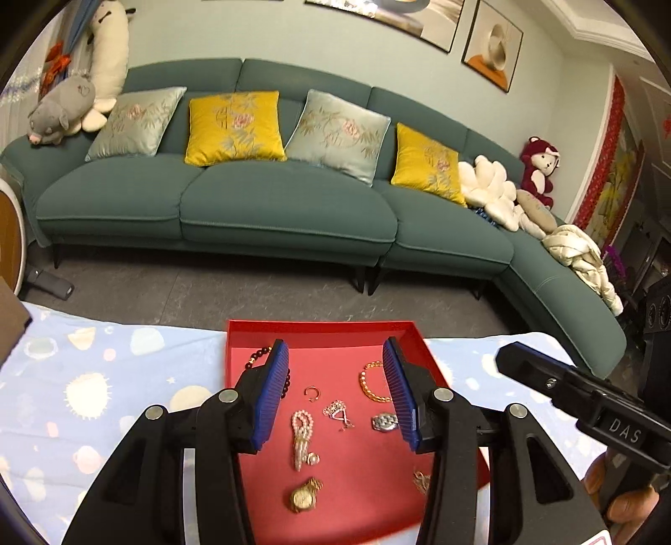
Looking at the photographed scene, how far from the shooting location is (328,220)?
0.766m

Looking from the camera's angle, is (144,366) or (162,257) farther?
(162,257)

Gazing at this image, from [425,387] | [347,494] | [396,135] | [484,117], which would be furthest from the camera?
[484,117]

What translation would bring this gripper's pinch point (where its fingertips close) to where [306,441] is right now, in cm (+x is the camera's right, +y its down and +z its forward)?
(-2.9, 11.8, 8.4)

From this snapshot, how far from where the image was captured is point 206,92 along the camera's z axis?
2.932 feet

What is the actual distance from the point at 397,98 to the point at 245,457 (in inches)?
62.44

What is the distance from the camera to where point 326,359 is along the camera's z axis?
313mm

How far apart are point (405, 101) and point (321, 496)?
1.620 metres

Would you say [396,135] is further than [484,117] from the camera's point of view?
No

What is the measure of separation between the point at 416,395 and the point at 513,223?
1560 millimetres

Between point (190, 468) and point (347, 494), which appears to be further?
point (347, 494)

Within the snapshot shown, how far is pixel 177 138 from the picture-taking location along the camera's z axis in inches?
33.79

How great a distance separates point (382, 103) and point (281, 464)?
1.516m

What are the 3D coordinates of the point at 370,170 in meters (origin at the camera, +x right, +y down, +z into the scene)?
(0.149, -0.495, 1.075)

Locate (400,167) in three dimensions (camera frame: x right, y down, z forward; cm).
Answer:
(30.2, -54.5, 112.4)

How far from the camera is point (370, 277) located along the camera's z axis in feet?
3.584

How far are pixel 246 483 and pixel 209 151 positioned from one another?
40.29 inches

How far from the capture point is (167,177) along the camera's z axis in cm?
66.5

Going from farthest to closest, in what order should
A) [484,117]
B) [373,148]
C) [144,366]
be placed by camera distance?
1. [484,117]
2. [373,148]
3. [144,366]

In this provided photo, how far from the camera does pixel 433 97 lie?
123.3cm

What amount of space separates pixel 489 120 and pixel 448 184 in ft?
2.921

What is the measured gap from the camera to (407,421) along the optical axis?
0.076 meters

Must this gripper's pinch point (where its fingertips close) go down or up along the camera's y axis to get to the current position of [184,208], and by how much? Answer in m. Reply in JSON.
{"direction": "up", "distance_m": 0.248}

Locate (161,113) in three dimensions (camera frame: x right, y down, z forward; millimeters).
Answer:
(-748, -715, 739)

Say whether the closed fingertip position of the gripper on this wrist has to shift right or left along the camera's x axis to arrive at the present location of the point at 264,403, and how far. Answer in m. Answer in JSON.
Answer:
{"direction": "left", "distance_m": 0.025}

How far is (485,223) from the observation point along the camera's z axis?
1082mm

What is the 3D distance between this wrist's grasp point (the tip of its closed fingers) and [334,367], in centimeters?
19.1
